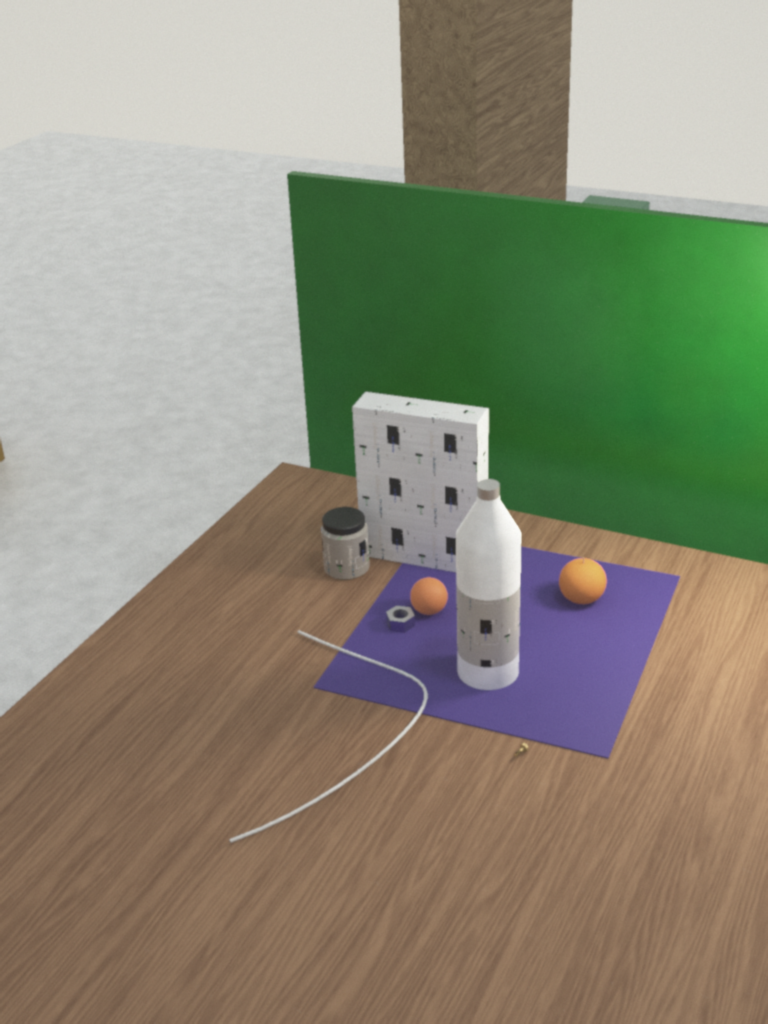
Question: If I drew a straight line from the spot at (397,475) to the bottle at pixel (488,592), how long would it be in meters? Roughly is fine. Return JSON.
Answer: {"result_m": 0.4}

Question: If I drew a straight line from the ball at pixel (428,596) to the spot at (552,539), how long would it be in meters? Roughly is fine. Return JSON.
Answer: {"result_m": 0.3}

Question: If I drew a straight line from the spot at (493,611) to the nut at pixel (400,619), how long would it be in meters? Roughly is fine. Return JSON.
Answer: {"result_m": 0.2}

Question: If I drew a straight line from the spot at (431,485) to the spot at (574,804), how long would it be in meters? Roughly is fine. Return JSON.
Answer: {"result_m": 0.6}

Question: If I drew a straight line from the spot at (512,653) to the spot at (401,836), how long would it be in meters? Roughly is fine. Return JSON.
Answer: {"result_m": 0.3}

